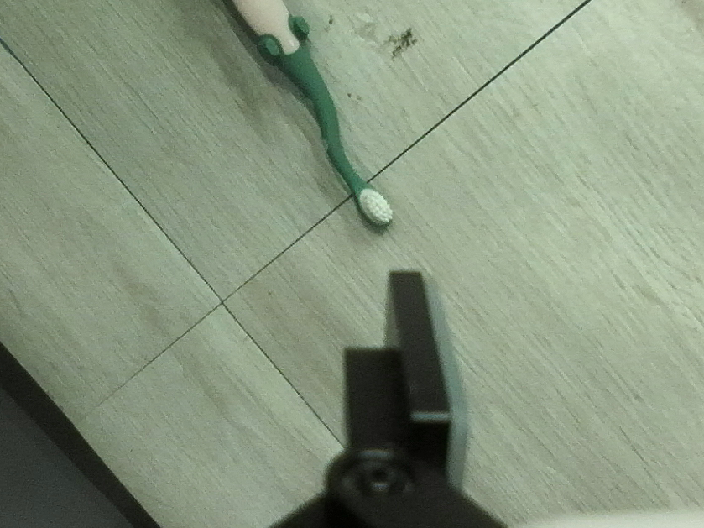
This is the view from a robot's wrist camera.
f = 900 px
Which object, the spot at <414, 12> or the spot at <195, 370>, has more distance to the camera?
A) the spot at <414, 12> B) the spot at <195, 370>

B

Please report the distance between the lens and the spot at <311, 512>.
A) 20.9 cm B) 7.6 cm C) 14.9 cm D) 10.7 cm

D

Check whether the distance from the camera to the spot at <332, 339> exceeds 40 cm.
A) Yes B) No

A

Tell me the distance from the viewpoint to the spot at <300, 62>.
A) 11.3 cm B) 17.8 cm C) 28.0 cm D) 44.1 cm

D

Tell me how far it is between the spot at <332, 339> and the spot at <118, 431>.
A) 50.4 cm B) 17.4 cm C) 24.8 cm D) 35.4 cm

B

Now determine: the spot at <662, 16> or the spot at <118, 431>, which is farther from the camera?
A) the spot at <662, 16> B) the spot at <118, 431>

B

